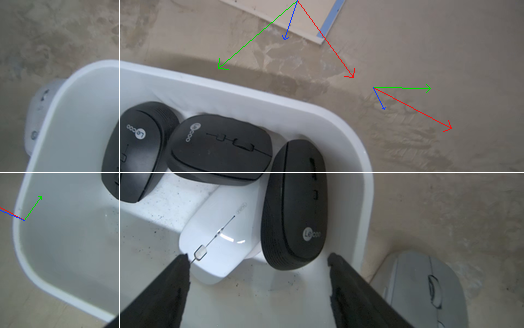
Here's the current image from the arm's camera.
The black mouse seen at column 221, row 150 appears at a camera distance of fifteen centimetres.
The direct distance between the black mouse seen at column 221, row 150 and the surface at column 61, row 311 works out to twenty-five centimetres.
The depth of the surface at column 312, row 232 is fourteen centimetres.
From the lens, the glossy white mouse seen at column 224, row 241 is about sixteen centimetres away.
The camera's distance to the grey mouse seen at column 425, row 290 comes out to fourteen centimetres.
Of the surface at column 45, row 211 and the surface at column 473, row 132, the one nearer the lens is the surface at column 45, row 211.
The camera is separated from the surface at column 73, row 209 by seventeen centimetres.
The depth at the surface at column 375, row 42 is nineteen centimetres.
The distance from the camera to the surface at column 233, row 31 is twenty-one centimetres.
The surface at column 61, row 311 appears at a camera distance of twenty centimetres.
